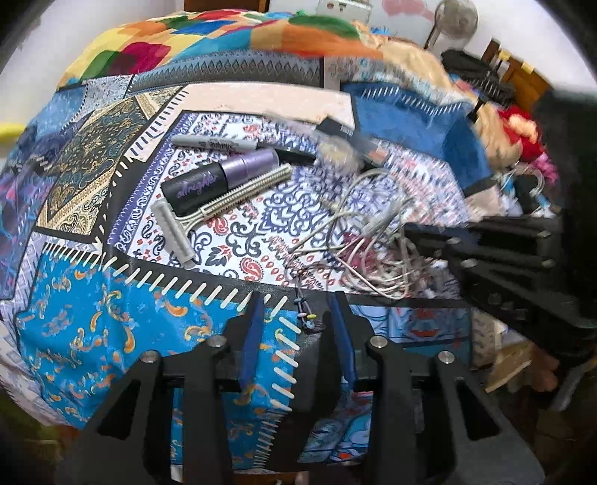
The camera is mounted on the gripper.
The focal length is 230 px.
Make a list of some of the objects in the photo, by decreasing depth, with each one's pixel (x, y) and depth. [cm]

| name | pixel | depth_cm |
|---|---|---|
| gray marker pen | [204, 143] | 17.7 |
| white cable | [373, 254] | 15.7 |
| black and purple bottle | [185, 193] | 13.1 |

